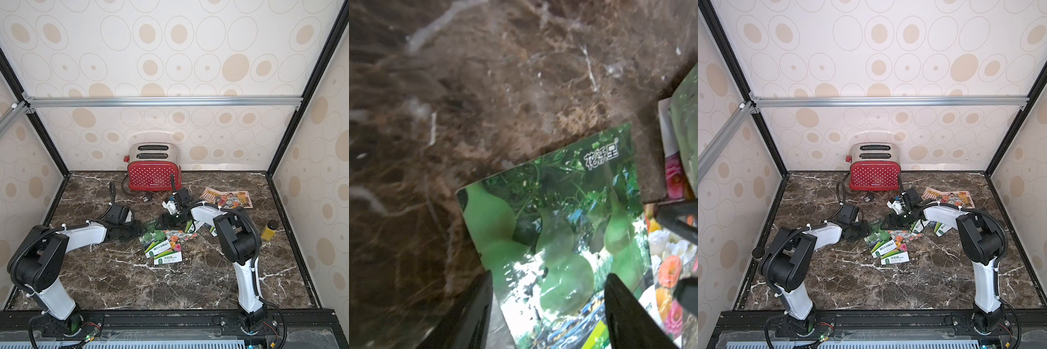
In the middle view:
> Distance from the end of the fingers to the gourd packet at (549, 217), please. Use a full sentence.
The gap between the jaw tips and the gourd packet at (549, 217) is about 3.1 cm.
